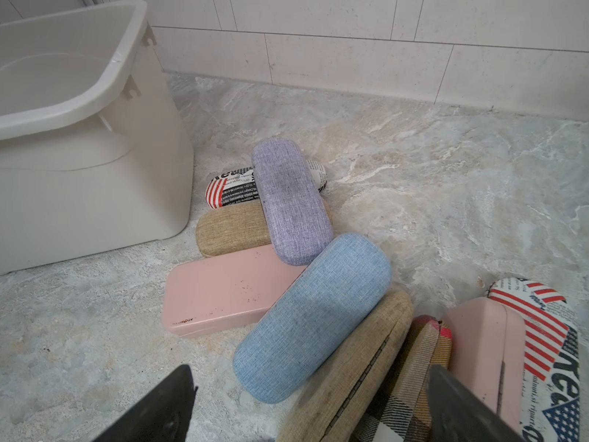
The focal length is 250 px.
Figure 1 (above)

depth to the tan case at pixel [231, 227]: 0.29 m
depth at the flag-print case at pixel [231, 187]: 0.32 m
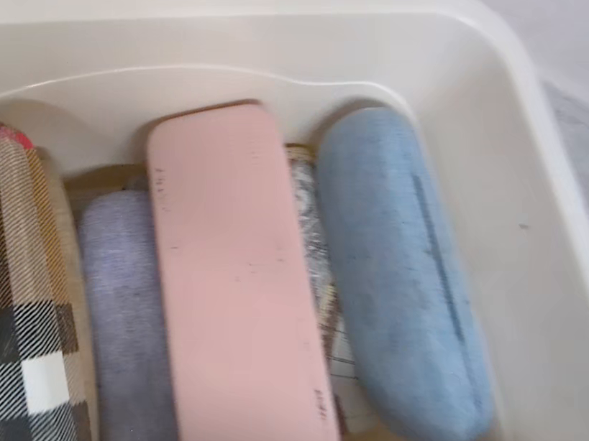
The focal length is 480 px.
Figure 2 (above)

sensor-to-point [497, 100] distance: 0.25 m
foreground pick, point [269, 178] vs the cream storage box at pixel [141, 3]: The cream storage box at pixel [141, 3]
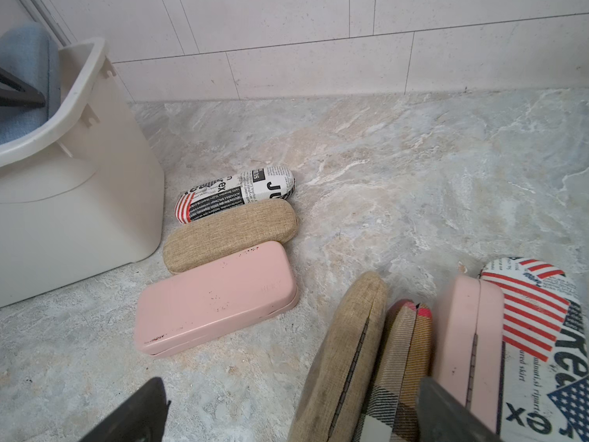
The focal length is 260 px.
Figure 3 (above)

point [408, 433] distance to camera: 0.15 m
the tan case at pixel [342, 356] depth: 0.18 m
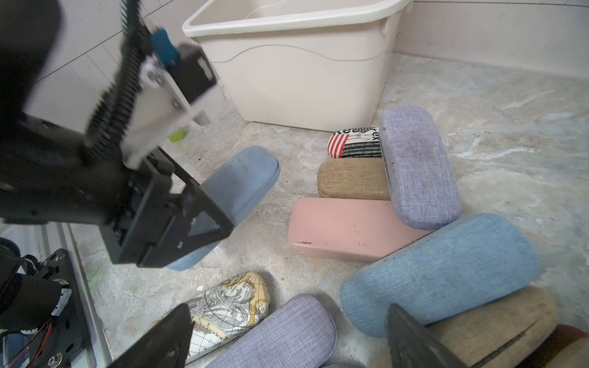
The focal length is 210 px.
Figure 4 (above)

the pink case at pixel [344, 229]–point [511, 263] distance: 0.14 m
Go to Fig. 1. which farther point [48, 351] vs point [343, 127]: Point [343, 127]
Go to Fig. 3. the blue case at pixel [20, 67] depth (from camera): 0.25 m
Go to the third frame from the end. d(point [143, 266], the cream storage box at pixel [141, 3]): 0.13 m
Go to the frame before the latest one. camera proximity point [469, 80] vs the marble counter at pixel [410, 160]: The marble counter at pixel [410, 160]
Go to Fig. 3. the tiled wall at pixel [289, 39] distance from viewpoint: 0.47 m
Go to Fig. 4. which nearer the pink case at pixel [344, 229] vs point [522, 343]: Point [522, 343]
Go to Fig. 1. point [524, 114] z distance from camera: 0.40 m
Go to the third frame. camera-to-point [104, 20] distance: 0.53 m
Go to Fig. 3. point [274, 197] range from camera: 0.33 m
